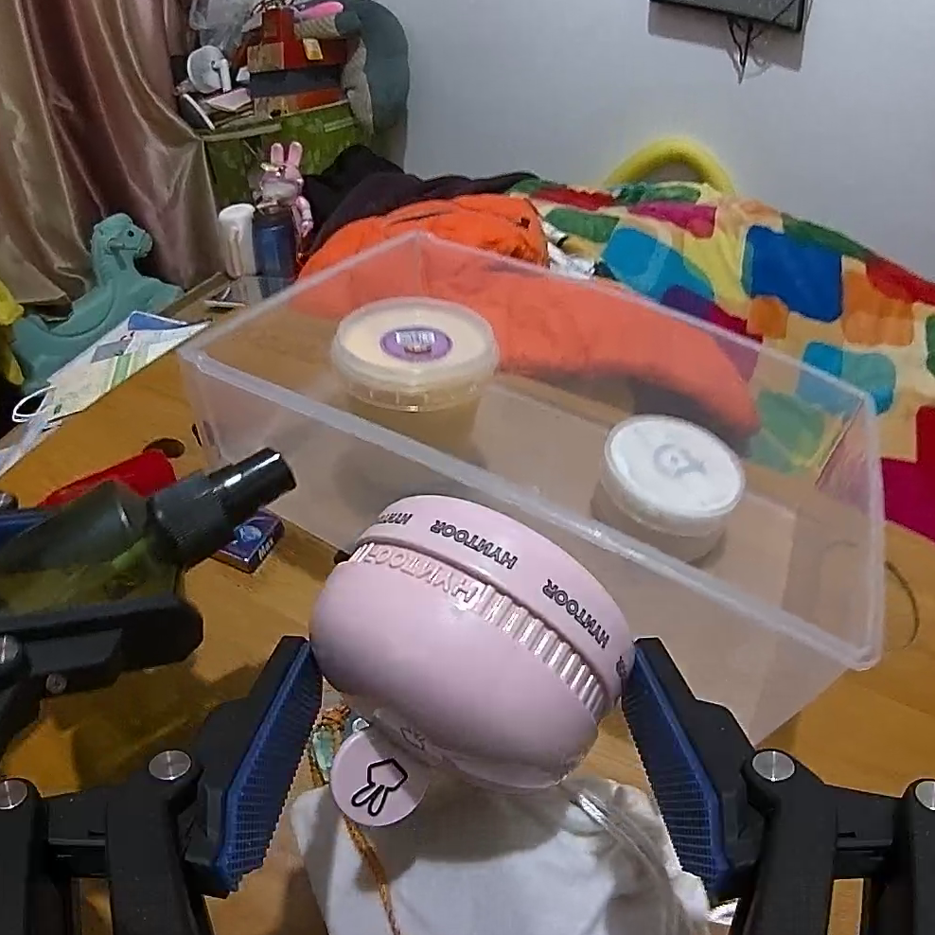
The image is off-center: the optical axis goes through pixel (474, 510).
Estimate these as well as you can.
Roughly where is the green bottle relative to the camera, in mm? Use x right, y down, z forward for the axes and give x, y, z. Answer: -80, 9, 117
